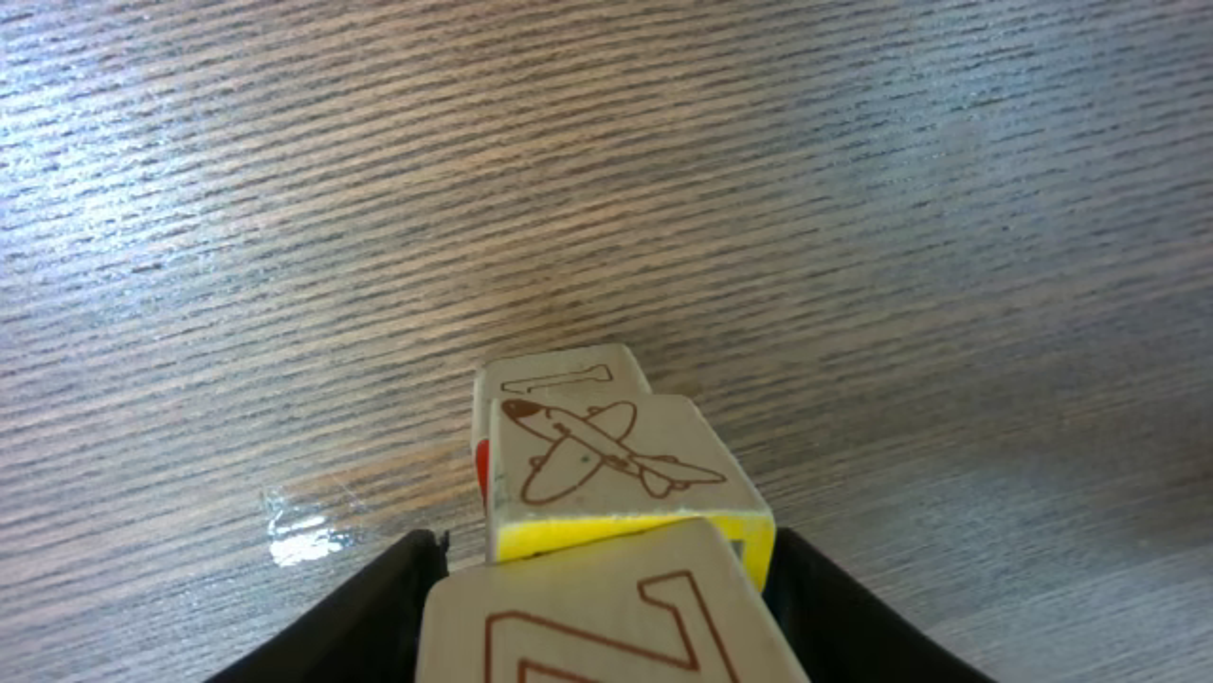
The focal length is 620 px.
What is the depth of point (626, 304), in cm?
11.9
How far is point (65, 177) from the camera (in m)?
0.10
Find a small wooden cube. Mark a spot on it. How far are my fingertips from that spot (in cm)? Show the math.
Where the fingertips would meet: pixel (602, 560), depth ≈ 9.5 cm
Small wooden cube: pixel (633, 608), depth ≈ 6.5 cm
Forward = object depth - fingertip depth = 6.5 - 9.5 = -3.0 cm
Right of the fingertips ≈ 0.4 cm
Down from the fingertips ≈ -0.6 cm
Total distance = √(forward² + right² + down²) = √((-3.0)² + 0.4² + (-0.6)²) = 3.1 cm
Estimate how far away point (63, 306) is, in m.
0.10
